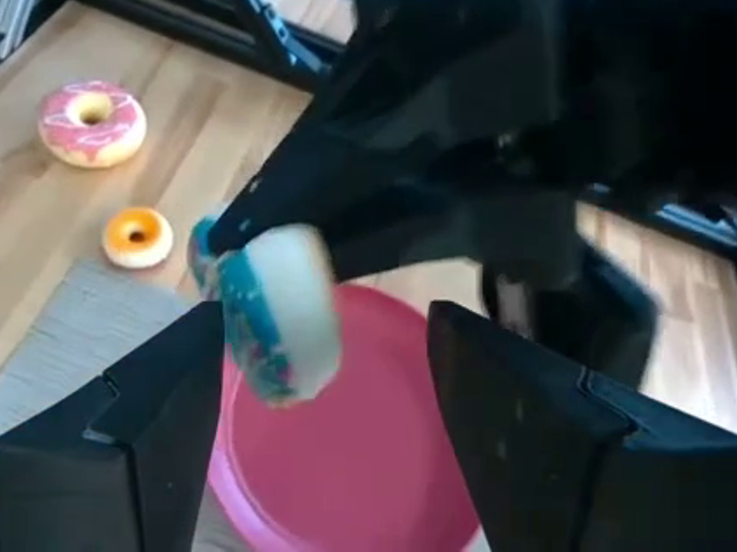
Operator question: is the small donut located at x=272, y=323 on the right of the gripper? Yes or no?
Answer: No
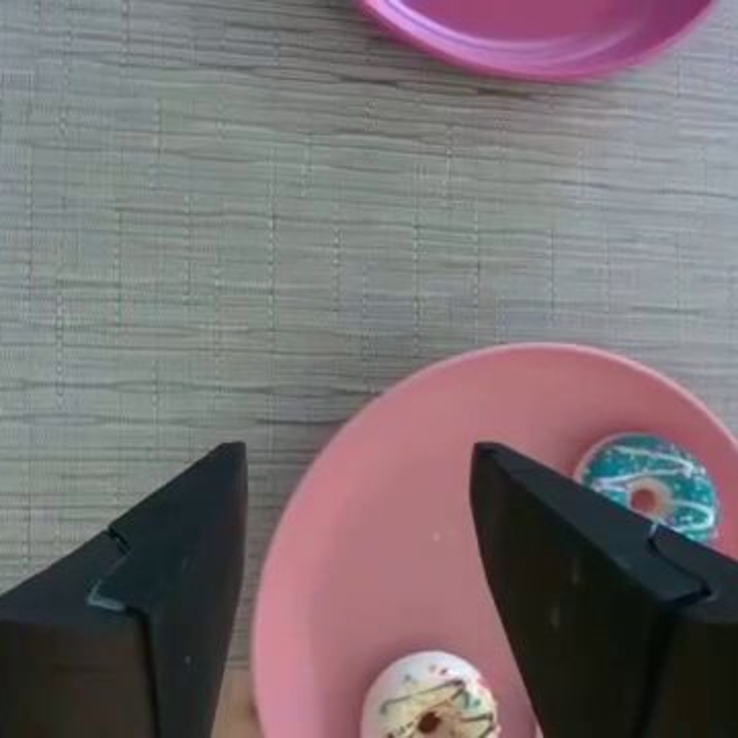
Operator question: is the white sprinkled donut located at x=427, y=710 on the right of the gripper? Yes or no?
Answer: Yes
